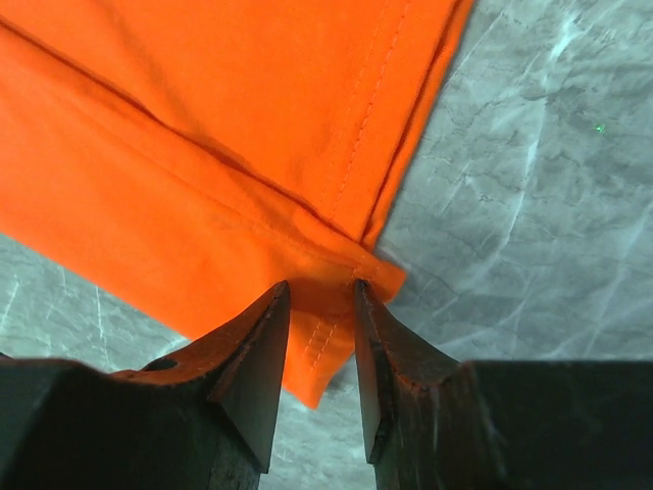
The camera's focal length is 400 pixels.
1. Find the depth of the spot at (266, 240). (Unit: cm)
Approx. 14.7 cm
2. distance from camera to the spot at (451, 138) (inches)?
Approx. 4.6 in
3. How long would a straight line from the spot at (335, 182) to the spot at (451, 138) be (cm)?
Approx. 3.9 cm
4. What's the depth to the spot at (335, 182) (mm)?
Approx. 132 mm
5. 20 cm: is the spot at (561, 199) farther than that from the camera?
No
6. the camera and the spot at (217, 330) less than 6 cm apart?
No
